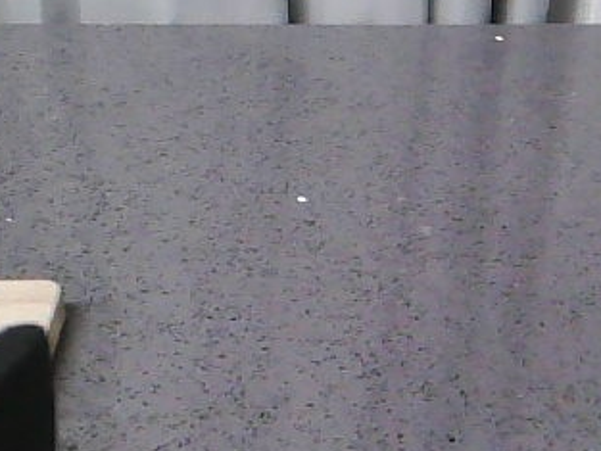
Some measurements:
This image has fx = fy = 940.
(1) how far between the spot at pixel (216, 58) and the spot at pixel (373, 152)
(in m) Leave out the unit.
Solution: 0.167
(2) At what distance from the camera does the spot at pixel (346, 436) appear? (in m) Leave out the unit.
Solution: 0.382
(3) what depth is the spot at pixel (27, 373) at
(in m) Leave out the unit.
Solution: 0.110
